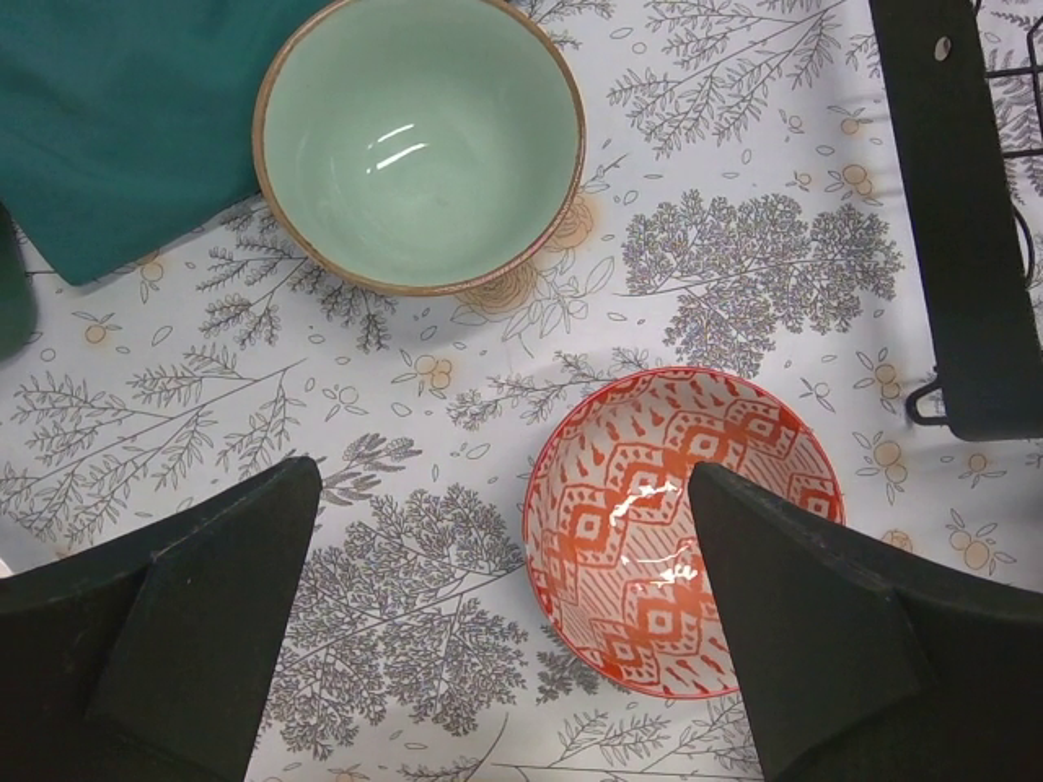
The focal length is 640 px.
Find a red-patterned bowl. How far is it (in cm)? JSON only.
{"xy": [616, 574], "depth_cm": 26.8}
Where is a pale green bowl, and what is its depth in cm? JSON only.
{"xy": [418, 123], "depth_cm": 26.4}
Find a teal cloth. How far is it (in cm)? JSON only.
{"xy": [127, 96], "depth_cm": 25.3}
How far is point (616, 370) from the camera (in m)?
0.289
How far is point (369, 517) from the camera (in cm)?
28.0
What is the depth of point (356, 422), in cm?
28.3
